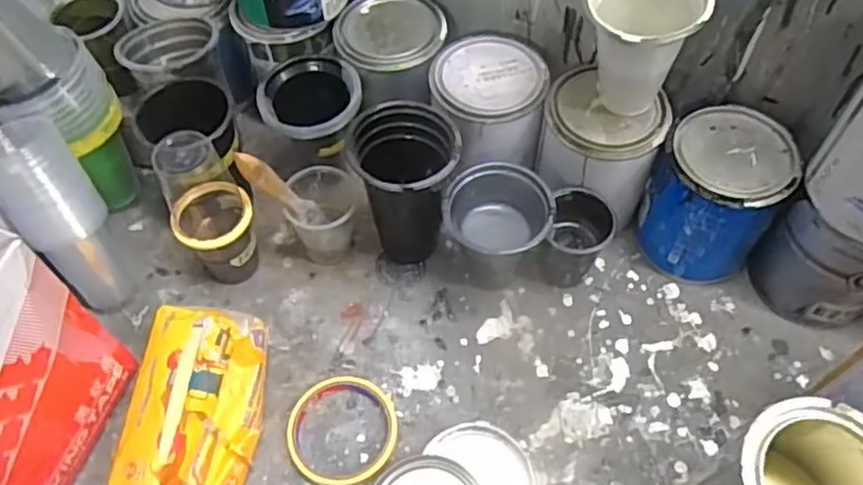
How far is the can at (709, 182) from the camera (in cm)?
62.7
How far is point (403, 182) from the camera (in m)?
0.59
